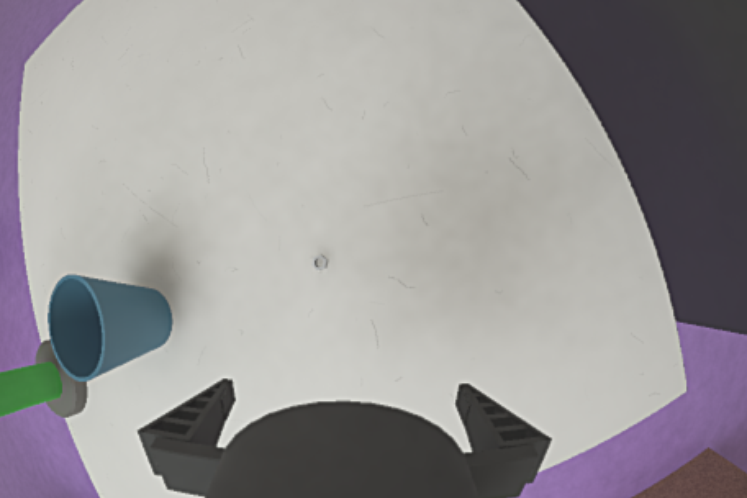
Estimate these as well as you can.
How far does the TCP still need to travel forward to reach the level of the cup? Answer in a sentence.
The along-axis distance from the fingertips to the cup works out to 7.4 centimeters.
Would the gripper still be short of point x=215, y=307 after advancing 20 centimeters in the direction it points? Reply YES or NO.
NO
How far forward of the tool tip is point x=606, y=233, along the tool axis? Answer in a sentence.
Only counting the approach direction, point x=606, y=233 is forward of the fingertip plane by 8.8 centimeters.
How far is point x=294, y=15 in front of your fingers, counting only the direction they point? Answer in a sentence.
Along where the gripper points, the separation between its tips and point x=294, y=15 is 19.2 centimeters.
